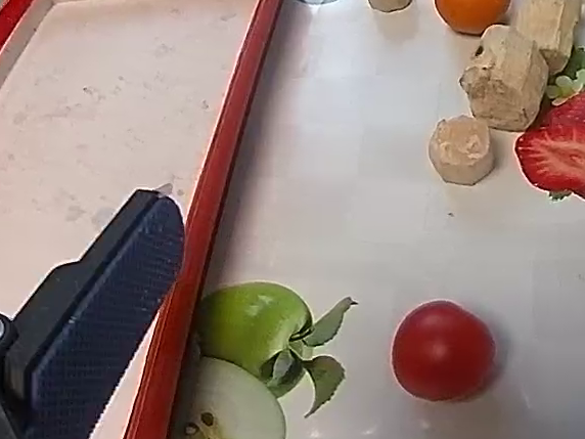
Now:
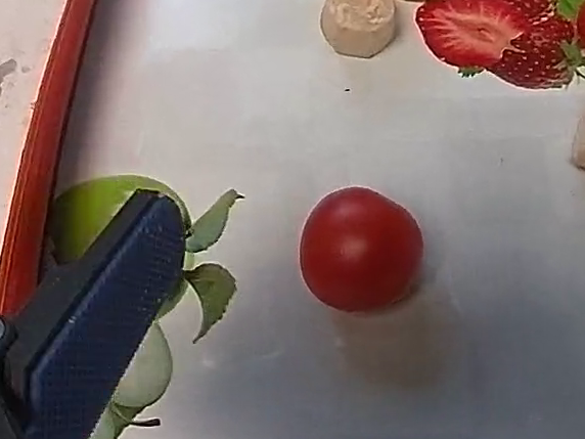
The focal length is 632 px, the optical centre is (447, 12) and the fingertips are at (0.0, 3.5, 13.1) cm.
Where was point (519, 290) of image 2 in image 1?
[584, 389]
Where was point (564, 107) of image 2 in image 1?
out of view
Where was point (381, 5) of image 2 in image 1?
[478, 142]
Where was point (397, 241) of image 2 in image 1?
[473, 345]
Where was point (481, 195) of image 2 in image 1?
[558, 308]
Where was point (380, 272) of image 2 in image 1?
[459, 370]
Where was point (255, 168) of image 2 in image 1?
[370, 280]
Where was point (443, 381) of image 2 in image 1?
out of view
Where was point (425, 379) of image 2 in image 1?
out of view
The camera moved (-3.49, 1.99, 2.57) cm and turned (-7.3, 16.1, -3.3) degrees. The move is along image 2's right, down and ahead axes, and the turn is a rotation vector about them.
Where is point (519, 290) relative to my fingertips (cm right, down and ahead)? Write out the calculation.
In image 1: (584, 389)
Lens distortion: too large to triangulate
Depth by eye ≈ 16.8 cm
Right of the camera ≈ 2.0 cm
Down from the camera ≈ 8.0 cm
Offset = (right, down, depth) − fingertips = (2.0, 8.0, 16.8) − (0.0, 3.5, 13.1) = (2.0, 4.5, 3.7) cm
Would closing now pinch that exact spot? no
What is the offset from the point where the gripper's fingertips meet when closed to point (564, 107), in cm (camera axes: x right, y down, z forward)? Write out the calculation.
In image 1: out of view, so can't triangulate
Depth by eye ≈ 21.0 cm
Right of the camera = (x − centre x) × depth / focal length = (564 − 447) × 21.0 / 632 = 3.9 cm
Down from the camera = (y − centre y) × depth / focal length = (107 − 12) × 21.0 / 632 = 3.2 cm
Offset = (right, down, depth) − fingertips = (3.9, 3.2, 21.0) − (0.0, 3.5, 13.1) = (3.9, -0.3, 7.9) cm
Would closing now pinch that exact spot? no
